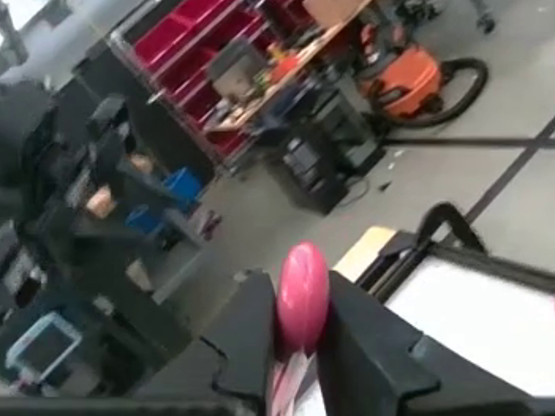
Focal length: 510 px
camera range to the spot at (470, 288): 71.6 centimeters.
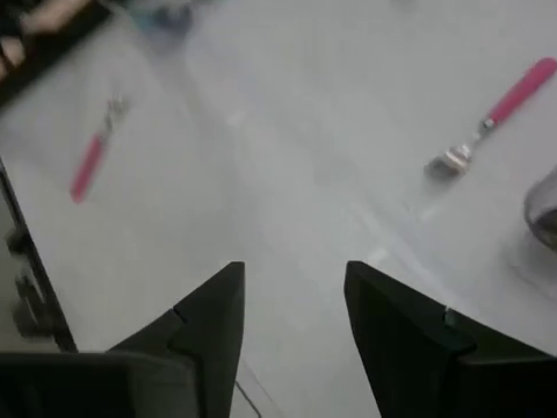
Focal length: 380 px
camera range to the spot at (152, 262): 45.8 centimeters.
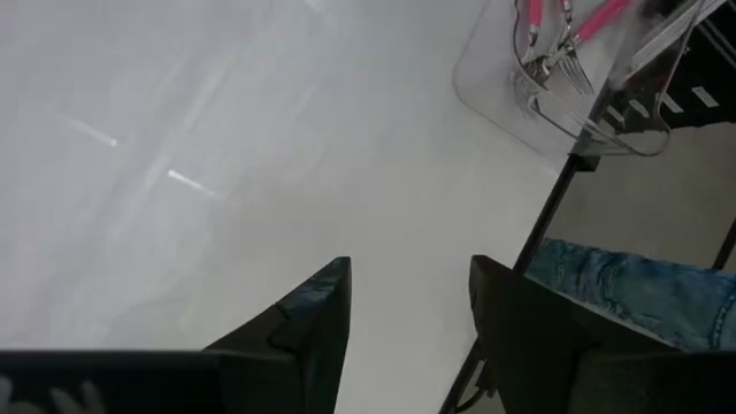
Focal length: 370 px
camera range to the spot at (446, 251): 37.0 centimeters.
